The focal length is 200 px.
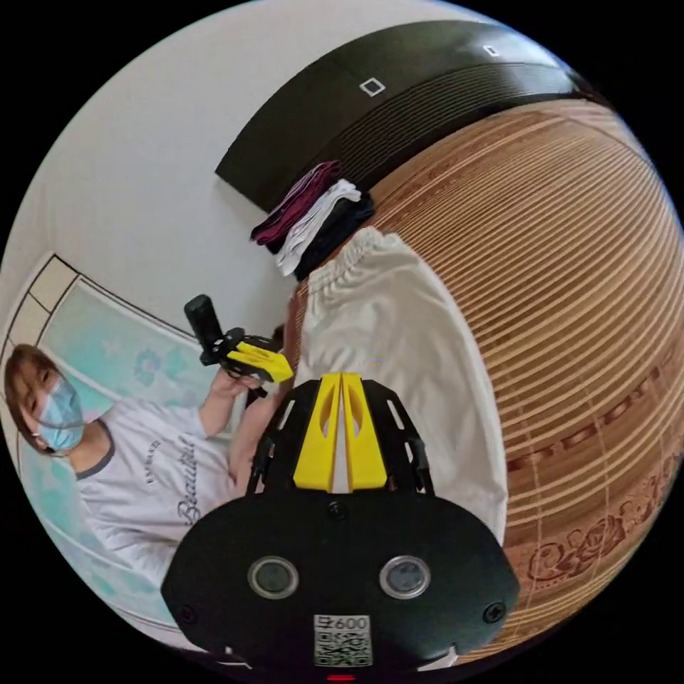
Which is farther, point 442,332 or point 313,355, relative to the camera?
point 313,355

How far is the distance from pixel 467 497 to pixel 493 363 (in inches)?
3.73

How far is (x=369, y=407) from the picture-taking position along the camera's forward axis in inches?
3.47

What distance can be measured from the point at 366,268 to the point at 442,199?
0.176m

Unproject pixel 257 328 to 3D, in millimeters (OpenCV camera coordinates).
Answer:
(-565, -151, 1274)

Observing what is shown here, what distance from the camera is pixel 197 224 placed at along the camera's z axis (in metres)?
0.736

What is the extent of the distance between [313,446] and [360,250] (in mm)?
280

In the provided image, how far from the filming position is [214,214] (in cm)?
72.0

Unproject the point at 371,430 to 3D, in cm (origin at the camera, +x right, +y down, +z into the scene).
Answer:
(1.2, 3.2, 7.6)

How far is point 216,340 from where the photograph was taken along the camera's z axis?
0.276 meters

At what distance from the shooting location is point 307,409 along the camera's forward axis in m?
0.086

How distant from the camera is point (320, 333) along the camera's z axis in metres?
0.287

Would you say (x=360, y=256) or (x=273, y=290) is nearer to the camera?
(x=360, y=256)

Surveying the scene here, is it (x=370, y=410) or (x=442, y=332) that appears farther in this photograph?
(x=442, y=332)

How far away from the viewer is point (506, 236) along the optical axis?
0.144 meters

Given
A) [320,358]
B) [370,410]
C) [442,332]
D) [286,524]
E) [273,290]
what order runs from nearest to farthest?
[286,524]
[370,410]
[442,332]
[320,358]
[273,290]

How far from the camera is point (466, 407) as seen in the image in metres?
0.118

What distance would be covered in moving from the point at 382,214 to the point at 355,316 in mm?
274

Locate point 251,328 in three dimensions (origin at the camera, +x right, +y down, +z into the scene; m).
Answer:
(-0.609, -0.147, 1.268)

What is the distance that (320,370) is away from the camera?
10.13 inches

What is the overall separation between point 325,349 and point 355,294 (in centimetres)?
8.4

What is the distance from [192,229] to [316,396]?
1180 millimetres

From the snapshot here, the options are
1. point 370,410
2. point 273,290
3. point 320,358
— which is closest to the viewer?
point 370,410
